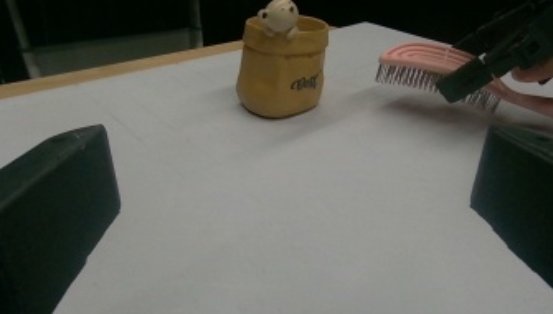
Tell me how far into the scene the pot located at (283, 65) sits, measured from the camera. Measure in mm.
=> 306
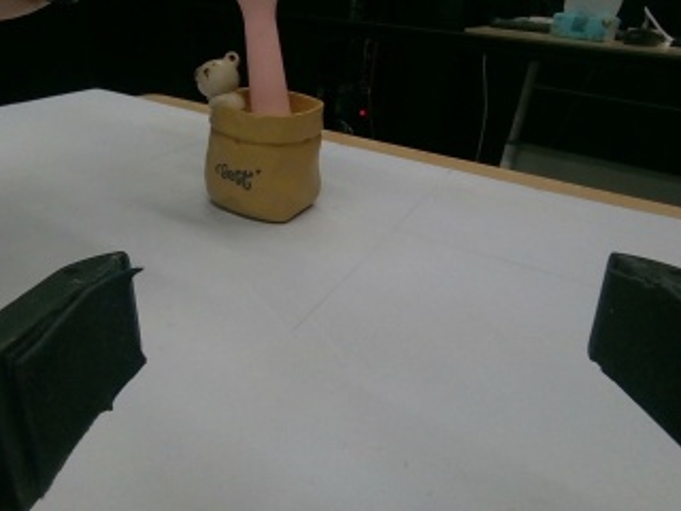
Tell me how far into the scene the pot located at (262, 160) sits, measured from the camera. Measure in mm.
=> 299
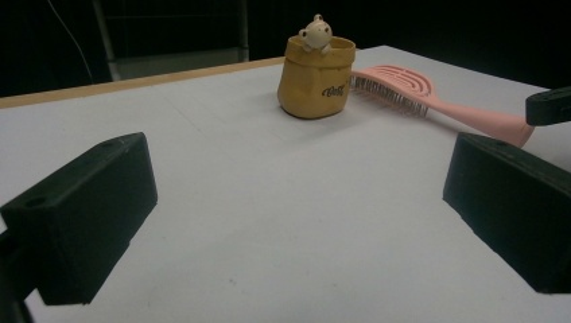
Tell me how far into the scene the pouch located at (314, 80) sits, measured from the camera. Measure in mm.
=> 307
